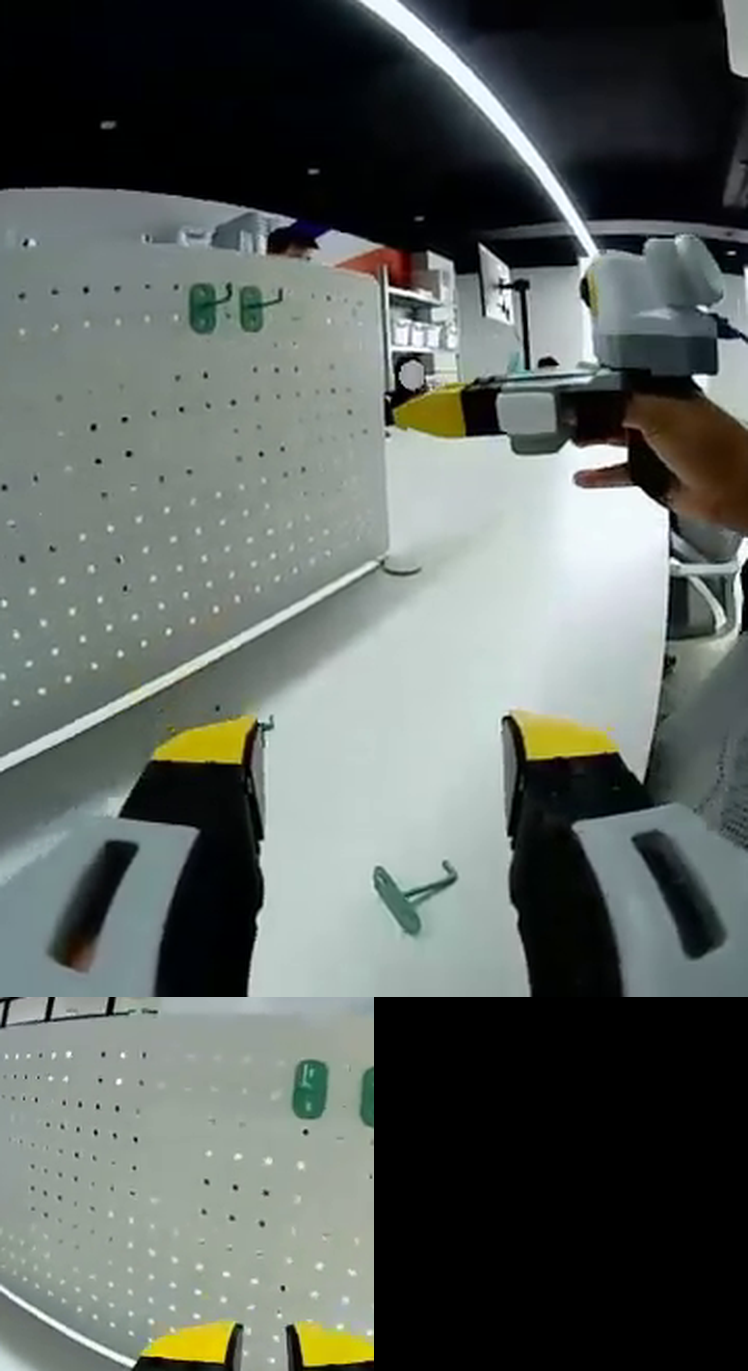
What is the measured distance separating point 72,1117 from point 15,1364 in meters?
0.283

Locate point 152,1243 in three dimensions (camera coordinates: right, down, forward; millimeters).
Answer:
(-33, 56, 352)

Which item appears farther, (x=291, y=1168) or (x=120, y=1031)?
(x=120, y=1031)

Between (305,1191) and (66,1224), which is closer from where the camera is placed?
(305,1191)

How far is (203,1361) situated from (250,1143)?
22.5cm

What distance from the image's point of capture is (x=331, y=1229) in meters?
0.271

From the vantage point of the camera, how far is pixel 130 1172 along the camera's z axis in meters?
0.352

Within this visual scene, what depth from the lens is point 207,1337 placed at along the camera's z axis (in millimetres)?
99

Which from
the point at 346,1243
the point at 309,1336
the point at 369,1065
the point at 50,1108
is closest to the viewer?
the point at 309,1336

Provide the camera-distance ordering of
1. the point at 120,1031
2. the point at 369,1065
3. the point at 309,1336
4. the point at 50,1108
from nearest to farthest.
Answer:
1. the point at 309,1336
2. the point at 369,1065
3. the point at 120,1031
4. the point at 50,1108

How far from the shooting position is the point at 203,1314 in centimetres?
33.7

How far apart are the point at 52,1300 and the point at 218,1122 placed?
0.315 metres

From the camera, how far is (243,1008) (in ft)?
8.293

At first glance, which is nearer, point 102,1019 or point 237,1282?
point 237,1282

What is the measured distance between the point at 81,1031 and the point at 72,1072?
0.144 ft

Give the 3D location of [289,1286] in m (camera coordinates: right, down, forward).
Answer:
(0.081, 0.085, 0.294)

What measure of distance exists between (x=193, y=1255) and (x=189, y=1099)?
13.6 centimetres

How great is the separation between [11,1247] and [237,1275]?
0.324 meters

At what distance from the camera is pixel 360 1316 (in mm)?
269

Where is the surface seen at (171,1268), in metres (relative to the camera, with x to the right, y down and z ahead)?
(-0.015, 0.078, 0.345)

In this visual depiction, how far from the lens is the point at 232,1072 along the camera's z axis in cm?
29.0

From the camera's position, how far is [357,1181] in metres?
0.256

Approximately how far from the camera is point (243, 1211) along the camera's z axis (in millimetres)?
303
